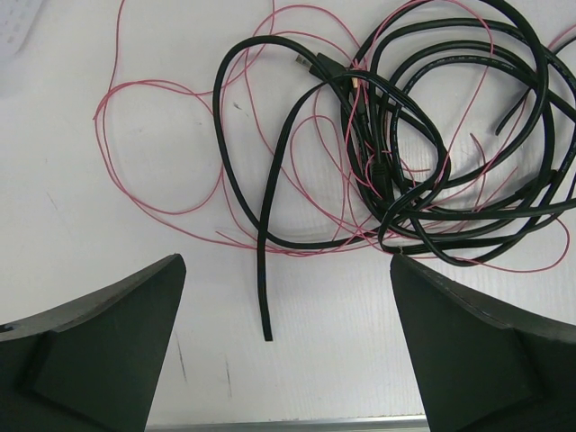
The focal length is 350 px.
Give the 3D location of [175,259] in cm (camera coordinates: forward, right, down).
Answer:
(13.9, -4.5, 1.5)

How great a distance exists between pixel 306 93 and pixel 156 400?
299mm

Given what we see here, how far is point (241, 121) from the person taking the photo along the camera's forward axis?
276 millimetres

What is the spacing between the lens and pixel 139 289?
4.17 inches

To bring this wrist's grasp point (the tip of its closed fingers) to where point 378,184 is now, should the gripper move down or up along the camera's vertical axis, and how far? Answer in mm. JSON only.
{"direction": "up", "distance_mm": 44}

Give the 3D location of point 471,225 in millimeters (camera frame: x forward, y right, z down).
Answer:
(263, 136, 3)

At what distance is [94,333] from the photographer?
83mm

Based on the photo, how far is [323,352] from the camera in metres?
0.29

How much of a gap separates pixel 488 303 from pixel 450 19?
0.23 meters

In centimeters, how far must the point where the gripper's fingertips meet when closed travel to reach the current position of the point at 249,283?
15.2

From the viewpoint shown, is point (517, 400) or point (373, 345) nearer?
point (517, 400)

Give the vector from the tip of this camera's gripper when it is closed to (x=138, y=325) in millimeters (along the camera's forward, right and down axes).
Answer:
(-44, -44, 14)

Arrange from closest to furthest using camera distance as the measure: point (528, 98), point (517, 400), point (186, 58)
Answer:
point (517, 400) → point (528, 98) → point (186, 58)

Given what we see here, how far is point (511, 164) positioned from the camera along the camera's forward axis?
255 mm

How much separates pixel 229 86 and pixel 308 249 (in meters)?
0.14

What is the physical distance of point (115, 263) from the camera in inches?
12.10

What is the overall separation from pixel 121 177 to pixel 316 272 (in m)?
0.18

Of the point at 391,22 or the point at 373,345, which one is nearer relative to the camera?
the point at 391,22

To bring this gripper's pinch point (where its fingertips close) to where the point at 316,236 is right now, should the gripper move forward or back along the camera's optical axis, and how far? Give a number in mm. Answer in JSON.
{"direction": "forward", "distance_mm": 131}

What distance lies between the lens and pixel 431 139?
254 millimetres

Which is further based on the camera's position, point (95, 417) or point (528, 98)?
point (528, 98)

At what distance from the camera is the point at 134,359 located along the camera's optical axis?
103 mm

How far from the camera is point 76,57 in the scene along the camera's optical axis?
0.29 meters

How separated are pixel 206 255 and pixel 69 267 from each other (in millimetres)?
130

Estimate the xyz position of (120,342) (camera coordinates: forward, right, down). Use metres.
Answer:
(0.094, -0.046, 0.032)

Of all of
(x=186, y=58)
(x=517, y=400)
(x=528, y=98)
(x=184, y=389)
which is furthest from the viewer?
(x=184, y=389)
